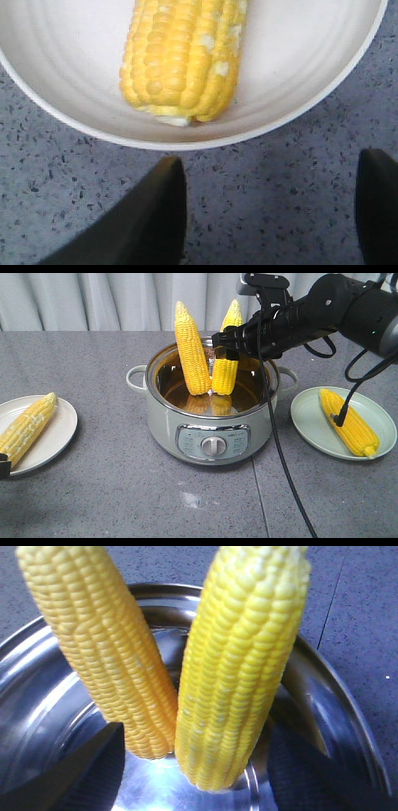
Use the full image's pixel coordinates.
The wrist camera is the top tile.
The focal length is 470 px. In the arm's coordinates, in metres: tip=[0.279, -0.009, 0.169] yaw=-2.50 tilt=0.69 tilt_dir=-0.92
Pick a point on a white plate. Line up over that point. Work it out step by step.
White plate: pixel (359, 47)
Where the gripper would land: (266, 196)
Gap right in the image ~ 0.039 m
Gap up in the image ~ 0.062 m
Image right, in the arm's axes = (cos(yaw), sin(yaw)) = (cos(-2.50), sin(-2.50)) = (-0.801, -0.598)
Image up, in the arm's axes = (-sin(yaw), cos(yaw)) = (0.598, -0.801)
Move = gap right * image right + gap up * image up = 0.039 * (-0.801, -0.598) + 0.062 * (0.598, -0.801) = (0.006, -0.073) m
Target = tip + move = (0.279, -0.009) + (0.006, -0.073) = (0.285, -0.082) m
Distance to move = sqrt(0.006**2 + (-0.073)**2) = 0.073 m
Lined up already (within 0.02 m)? 0.073 >= 0.02, so no
